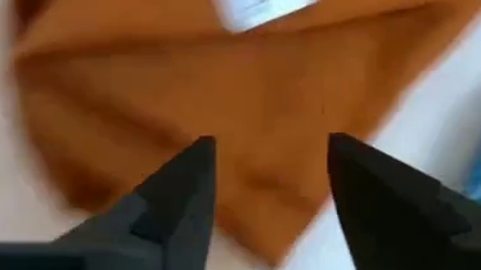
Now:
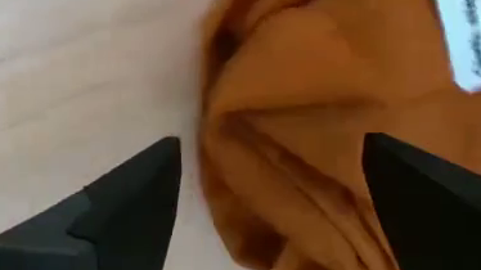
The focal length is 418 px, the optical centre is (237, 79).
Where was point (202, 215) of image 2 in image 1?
[41, 166]
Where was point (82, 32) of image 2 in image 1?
out of view
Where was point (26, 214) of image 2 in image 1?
out of view
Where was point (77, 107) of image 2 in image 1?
out of view
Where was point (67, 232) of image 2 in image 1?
on the gripper
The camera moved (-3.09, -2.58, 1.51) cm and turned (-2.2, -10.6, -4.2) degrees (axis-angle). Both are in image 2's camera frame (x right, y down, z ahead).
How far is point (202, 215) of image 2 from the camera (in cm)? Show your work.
In image 1: (41, 166)
Lens distortion: small
Without the rotation = (41, 166) rotated by (2.2, 10.6, 4.2) degrees = (125, 133)
Parallax in y = 133 - 215 = -82 px
Pixels from centre = 133 - 79 = 54 px
Depth = (focal length * move down - pixels from centre * move ahead) / parallax = (418 * (-2.58) - 54 * 1.51) / (-82) = (-1078.44 - 81.54) / (-82) = -1159.98 / (-82) = 14.1 cm
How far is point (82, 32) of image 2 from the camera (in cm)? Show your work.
In image 1: out of view, so can't triangulate
Depth by eye ≈ 13.1 cm
